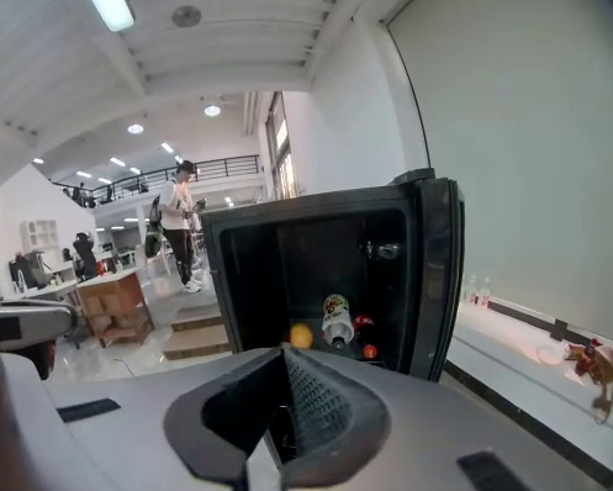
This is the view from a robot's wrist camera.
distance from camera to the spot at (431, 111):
44.6 inches
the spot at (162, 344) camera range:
62.3 inches
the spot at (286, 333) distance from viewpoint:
24.8 inches
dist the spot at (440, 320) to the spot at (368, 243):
7.4 inches
